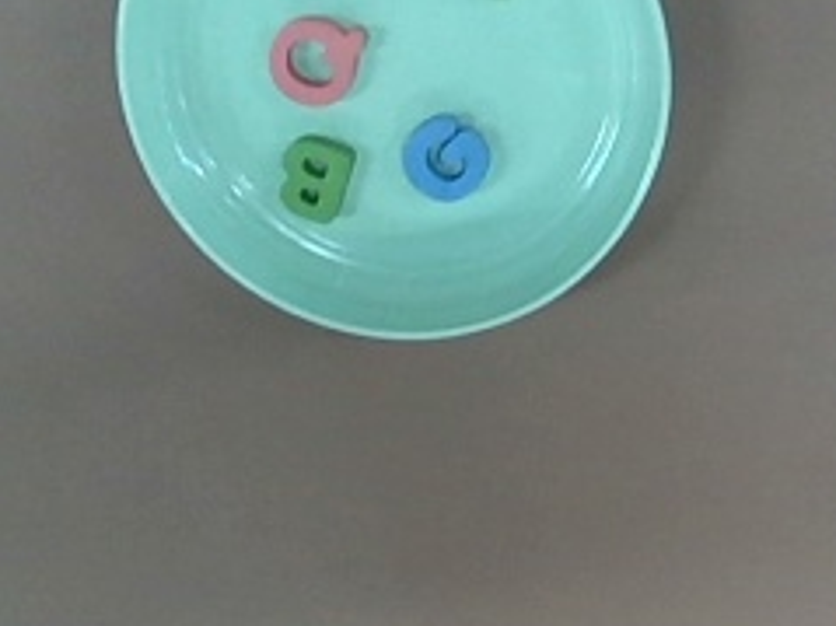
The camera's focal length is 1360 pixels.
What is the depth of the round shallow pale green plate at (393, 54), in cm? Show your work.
Real span ≈ 19.6 cm
Edge pixels: (120, 64), (669, 64)
Apparent span = 669 - 120 = 549 px
Distance from the camera = focal length × real span / apparent span = 1360 × 19.6 / 549 = 48.6 cm
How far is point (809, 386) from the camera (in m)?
0.543
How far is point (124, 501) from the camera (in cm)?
58.4
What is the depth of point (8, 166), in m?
0.530
